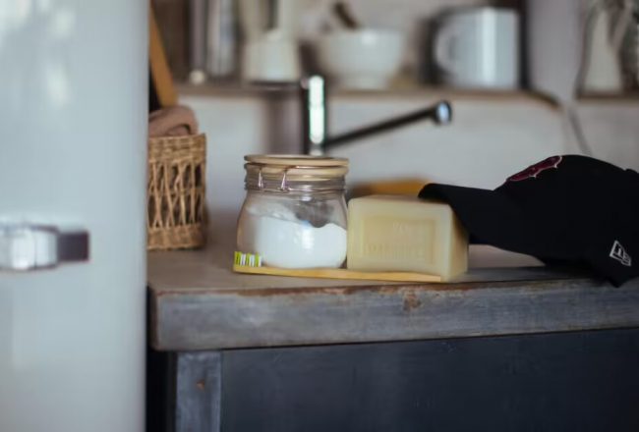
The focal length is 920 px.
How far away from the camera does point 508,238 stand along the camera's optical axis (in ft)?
2.75

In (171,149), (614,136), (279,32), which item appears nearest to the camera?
(171,149)

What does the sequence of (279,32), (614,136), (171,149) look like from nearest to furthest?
1. (171,149)
2. (279,32)
3. (614,136)

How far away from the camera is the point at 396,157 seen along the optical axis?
1964 mm

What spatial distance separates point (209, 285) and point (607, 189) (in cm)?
41

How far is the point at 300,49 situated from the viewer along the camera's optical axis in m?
1.89

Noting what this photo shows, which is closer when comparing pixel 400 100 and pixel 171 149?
pixel 171 149

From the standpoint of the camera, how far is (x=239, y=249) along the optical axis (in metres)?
0.87

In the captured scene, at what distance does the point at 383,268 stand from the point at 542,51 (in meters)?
1.23

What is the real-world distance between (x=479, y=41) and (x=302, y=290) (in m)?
1.18

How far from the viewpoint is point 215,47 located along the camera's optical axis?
68.4 inches

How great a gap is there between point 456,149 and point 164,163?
1.03 meters

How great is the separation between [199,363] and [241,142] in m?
1.12

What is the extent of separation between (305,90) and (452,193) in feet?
2.92

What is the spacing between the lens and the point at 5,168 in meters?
0.70

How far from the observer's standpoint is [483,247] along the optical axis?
1120 millimetres

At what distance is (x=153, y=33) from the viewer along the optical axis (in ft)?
3.76

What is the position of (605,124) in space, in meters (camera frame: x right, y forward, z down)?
(0.65, 2.10, -0.21)

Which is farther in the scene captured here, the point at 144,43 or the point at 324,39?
the point at 324,39

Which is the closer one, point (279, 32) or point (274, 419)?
point (274, 419)

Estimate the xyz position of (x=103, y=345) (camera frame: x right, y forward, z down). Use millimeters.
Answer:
(-176, 748, 105)

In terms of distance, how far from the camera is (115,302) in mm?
753

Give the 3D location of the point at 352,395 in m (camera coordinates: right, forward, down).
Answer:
(0.03, 0.81, 0.16)
